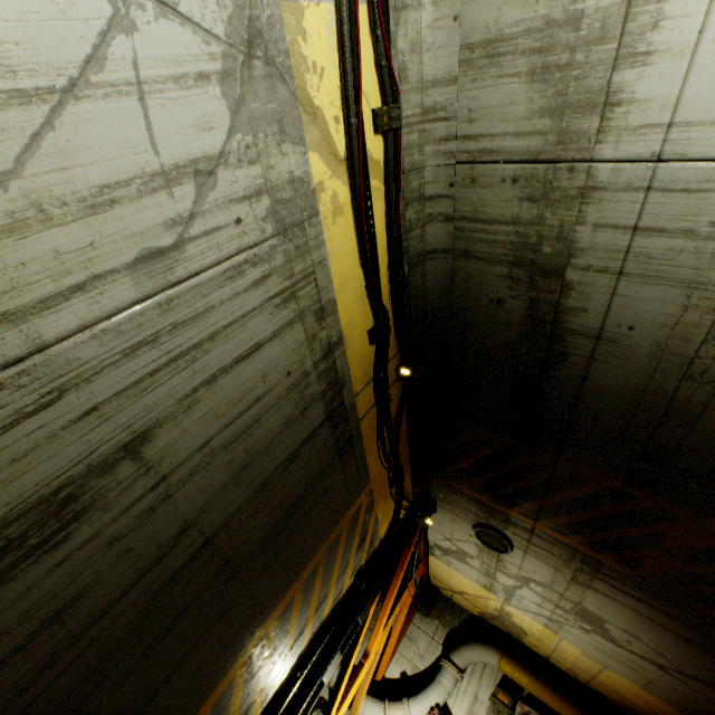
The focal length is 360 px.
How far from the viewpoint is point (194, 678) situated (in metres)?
3.40

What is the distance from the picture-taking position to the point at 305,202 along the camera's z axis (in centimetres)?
286

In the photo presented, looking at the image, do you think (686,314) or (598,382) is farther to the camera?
(598,382)

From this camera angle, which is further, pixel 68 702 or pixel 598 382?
pixel 598 382

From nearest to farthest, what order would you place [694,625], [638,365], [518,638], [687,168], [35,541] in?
[35,541] < [687,168] < [638,365] < [694,625] < [518,638]

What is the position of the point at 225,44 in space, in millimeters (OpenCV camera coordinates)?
(-760, -1799, 2053)

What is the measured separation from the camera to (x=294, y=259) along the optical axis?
293cm

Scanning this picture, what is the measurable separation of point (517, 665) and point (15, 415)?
39.2 ft

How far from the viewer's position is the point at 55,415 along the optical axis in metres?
1.89

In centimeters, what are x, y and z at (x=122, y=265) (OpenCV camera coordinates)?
(-128, -50, 195)

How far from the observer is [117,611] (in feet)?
8.29

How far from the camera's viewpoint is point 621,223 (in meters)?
3.29

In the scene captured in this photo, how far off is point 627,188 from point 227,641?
5745 millimetres

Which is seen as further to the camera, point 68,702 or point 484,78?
point 484,78

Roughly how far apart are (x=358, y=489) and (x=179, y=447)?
3124 mm

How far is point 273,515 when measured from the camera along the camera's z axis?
3.67 m

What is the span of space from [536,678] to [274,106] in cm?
1260

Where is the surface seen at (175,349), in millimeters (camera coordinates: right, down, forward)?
(-1181, -55, 2326)

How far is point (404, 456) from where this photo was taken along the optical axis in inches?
247

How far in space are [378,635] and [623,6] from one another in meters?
10.6

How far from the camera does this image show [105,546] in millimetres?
2318

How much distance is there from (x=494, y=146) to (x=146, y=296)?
3437mm

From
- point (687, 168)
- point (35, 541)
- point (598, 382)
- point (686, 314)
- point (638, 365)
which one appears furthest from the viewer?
point (598, 382)
